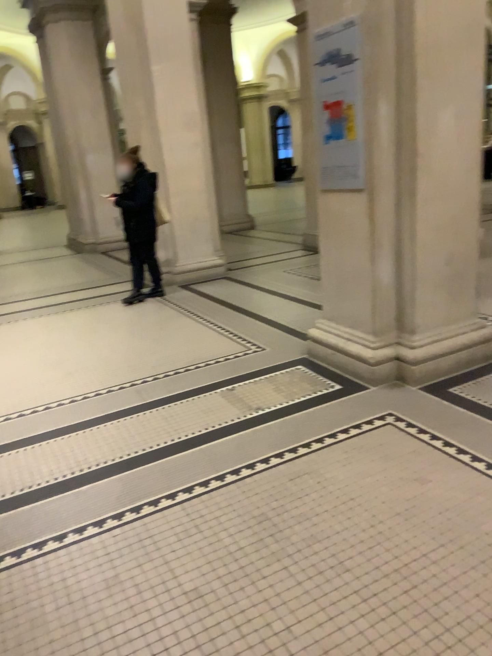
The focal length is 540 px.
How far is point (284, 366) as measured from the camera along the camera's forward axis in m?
3.77

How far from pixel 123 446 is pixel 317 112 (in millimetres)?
2300

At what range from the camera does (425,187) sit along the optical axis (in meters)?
3.10

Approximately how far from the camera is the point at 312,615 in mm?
1712

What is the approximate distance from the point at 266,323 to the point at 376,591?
310cm

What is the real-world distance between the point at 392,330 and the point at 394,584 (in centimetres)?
185

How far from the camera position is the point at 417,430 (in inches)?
109

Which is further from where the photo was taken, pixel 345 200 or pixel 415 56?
pixel 345 200

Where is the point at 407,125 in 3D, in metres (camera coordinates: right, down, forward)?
(0.91, -1.09, 3.02)

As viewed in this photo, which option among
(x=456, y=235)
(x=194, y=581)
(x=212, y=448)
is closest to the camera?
(x=194, y=581)

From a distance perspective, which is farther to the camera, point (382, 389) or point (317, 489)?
point (382, 389)

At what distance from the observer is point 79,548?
2.12 metres

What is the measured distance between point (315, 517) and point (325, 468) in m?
0.36

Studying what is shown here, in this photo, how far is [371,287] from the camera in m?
3.36

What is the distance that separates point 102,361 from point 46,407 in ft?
2.66

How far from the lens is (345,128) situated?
323 cm

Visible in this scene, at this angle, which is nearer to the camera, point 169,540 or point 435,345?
point 169,540

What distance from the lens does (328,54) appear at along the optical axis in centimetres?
318

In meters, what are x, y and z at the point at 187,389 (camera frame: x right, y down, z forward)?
(-0.38, 0.45, 3.54)

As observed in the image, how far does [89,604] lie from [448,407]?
6.74 ft

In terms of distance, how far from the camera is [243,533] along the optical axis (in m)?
2.12

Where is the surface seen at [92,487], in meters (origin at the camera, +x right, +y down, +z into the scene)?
(-0.71, 0.77, 2.52)

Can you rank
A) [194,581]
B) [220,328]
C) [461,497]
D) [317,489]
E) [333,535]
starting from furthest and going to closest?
1. [220,328]
2. [317,489]
3. [461,497]
4. [333,535]
5. [194,581]
